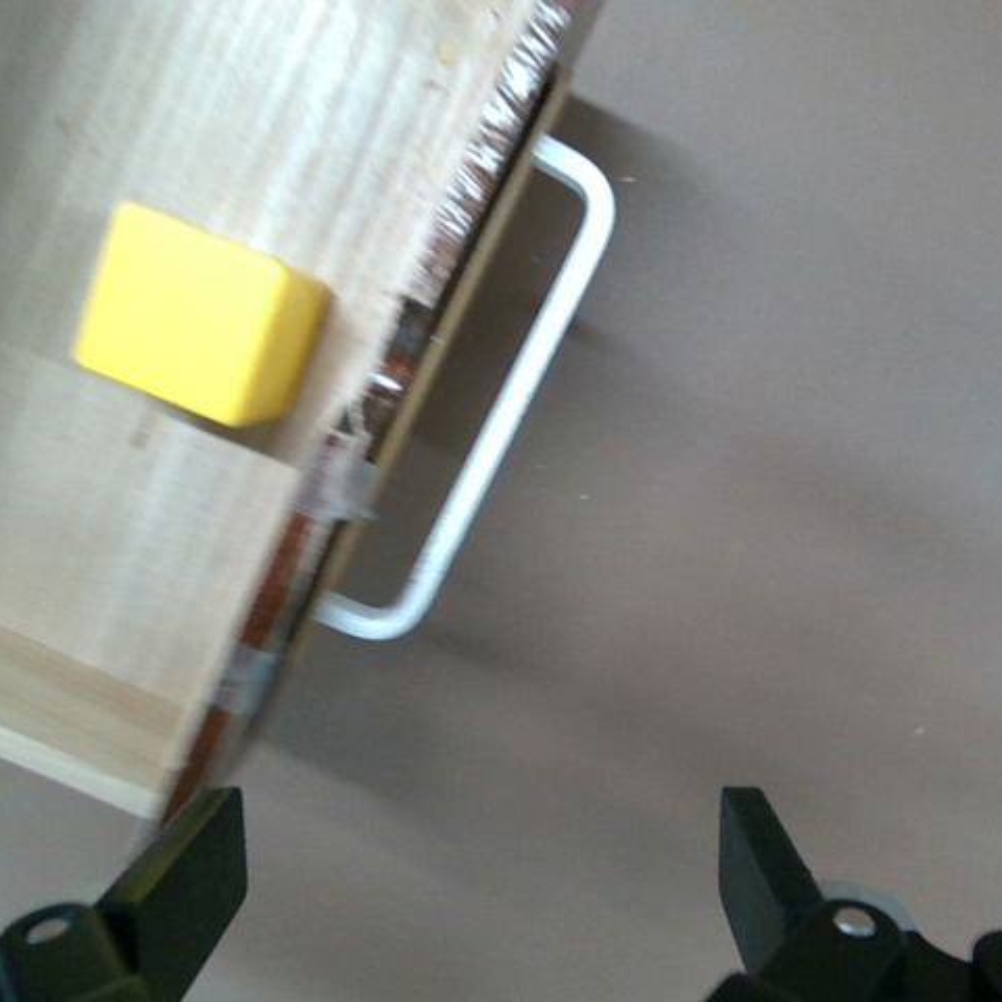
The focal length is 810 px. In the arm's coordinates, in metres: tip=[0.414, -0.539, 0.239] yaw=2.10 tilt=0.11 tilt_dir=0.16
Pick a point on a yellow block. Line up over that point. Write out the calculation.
Yellow block: at (199, 322)
Spot straight below the gripper: (535, 542)
Error right in the picture ≈ -0.088 m
Error up in the picture ≈ 0.103 m
Picture right, in the arm's axes = (cos(yaw), sin(yaw)) = (cos(2.10), sin(2.10)) = (-0.505, 0.863)
Picture up, in the arm's axes = (-sin(yaw), cos(yaw)) = (-0.863, -0.505)
Move = error right × picture right + error up × picture up = -0.088 × (-0.505, 0.863) + 0.103 × (-0.863, -0.505) = (-0.044, -0.128) m
Goal = tip + move = (0.414, -0.539) + (-0.044, -0.128) = (0.370, -0.667) m
Distance to move = √((-0.044)² + (-0.128)²) = 0.135 m
Lined up before moving (within 0.02 m)? 0.135 ≥ 0.02, so no
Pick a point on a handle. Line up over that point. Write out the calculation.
Handle: at (560, 161)
Spot straight below the gripper: (535, 542)
Error right in the picture ≈ 0.015 m
Error up in the picture ≈ 0.149 m
Picture right, in the arm's axes = (cos(yaw), sin(yaw)) = (cos(2.10), sin(2.10)) = (-0.505, 0.863)
Picture up, in the arm's axes = (-sin(yaw), cos(yaw)) = (-0.863, -0.505)
Move = error right × picture right + error up × picture up = 0.015 × (-0.505, 0.863) + 0.149 × (-0.863, -0.505) = (-0.136, -0.062) m
Goal = tip + move = (0.414, -0.539) + (-0.136, -0.062) = (0.278, -0.601) m
Distance to move = √((-0.136)² + (-0.062)²) = 0.149 m
Lined up before moving (within 0.02 m)? 0.149 ≥ 0.02, so no
